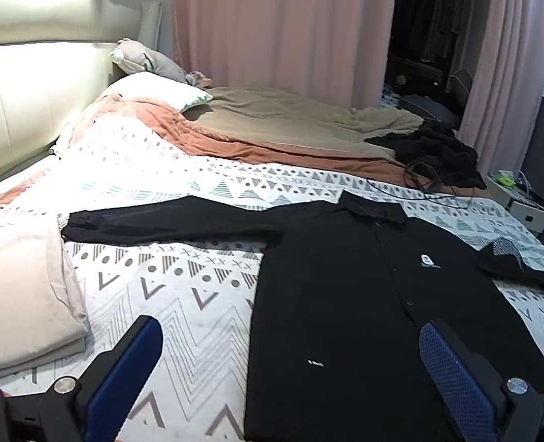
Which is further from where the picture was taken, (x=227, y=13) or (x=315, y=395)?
(x=227, y=13)

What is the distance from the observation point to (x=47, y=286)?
343 millimetres

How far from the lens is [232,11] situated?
1457 millimetres

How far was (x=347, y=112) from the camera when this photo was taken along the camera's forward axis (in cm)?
151.1

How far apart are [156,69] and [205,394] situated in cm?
141.4

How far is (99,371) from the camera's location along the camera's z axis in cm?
7.3

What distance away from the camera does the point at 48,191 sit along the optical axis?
0.640 m

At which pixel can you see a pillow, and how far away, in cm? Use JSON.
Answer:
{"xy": [153, 90], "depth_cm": 107.4}

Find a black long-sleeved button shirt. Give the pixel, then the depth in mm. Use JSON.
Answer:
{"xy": [356, 318], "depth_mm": 431}

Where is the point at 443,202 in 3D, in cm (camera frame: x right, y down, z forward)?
(58.7, -6.6, 96.0)

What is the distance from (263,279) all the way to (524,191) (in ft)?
6.315

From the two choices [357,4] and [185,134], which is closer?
[185,134]

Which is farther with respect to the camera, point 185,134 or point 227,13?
point 227,13

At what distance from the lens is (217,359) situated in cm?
34.4

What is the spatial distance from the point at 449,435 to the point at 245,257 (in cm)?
42.9

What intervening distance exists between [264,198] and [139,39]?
1388mm

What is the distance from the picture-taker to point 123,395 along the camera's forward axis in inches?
2.97

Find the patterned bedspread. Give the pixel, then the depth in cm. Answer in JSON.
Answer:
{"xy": [178, 293], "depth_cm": 43.2}

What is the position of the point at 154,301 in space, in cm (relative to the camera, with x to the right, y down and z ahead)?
(-16.6, 11.1, 40.7)

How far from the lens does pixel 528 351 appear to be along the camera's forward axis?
0.359 meters
